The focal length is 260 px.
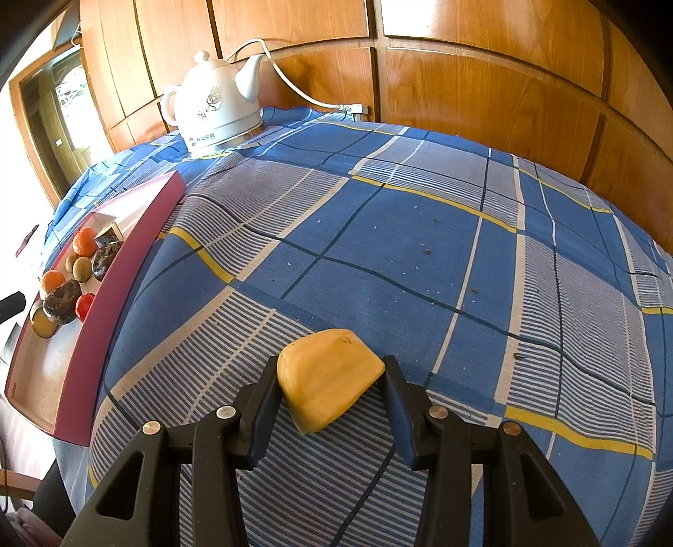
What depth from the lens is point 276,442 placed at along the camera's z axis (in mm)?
102

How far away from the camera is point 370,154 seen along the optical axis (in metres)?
0.273

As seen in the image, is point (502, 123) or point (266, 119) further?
point (266, 119)

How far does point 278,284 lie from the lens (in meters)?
0.162

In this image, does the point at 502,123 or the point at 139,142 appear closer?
the point at 502,123

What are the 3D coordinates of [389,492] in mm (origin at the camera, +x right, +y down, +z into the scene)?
(25, 85, 85)

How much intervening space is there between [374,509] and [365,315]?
0.332ft

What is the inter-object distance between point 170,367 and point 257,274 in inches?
3.27

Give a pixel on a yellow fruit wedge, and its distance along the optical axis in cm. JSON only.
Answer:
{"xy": [327, 379], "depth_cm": 10.1}

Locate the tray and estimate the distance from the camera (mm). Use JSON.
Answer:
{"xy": [121, 269], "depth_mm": 157}

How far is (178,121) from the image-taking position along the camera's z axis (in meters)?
0.318

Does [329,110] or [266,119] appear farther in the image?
[266,119]

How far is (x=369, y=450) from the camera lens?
98mm

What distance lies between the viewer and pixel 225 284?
166 mm

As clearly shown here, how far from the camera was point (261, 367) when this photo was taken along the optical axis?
4.95 inches

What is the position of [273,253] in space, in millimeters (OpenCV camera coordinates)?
(-41, -28, 180)

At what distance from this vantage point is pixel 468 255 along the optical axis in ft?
0.547

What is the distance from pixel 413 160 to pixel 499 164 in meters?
0.129

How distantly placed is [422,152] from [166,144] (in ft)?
2.268
